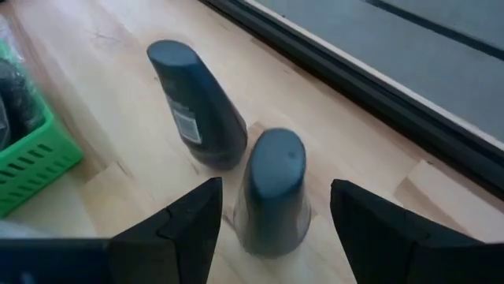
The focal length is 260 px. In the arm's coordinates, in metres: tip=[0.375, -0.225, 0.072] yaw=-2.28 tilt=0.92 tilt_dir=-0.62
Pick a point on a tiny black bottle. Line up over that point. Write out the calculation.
Tiny black bottle: at (209, 121)
Spot straight below the gripper: (277, 186)
Gap right in the image ≈ -0.036 m
Gap up in the image ≈ 0.043 m
Image right, in the arm's axes = (cos(yaw), sin(yaw)) = (cos(-2.28), sin(-2.28)) = (-0.651, -0.759)
Image up, in the arm's axes = (-sin(yaw), cos(yaw)) = (0.759, -0.651)
Move = gap right · image right + gap up · image up = -0.036 · (-0.651, -0.759) + 0.043 · (0.759, -0.651) = (0.056, -0.001) m
Target = tip + move = (0.375, -0.225) + (0.056, -0.001) = (0.431, -0.226) m
Distance to move = √(0.056² + (-0.001)²) = 0.056 m
Lined up already (within 0.02 m)? 0.056 ≥ 0.02, so no
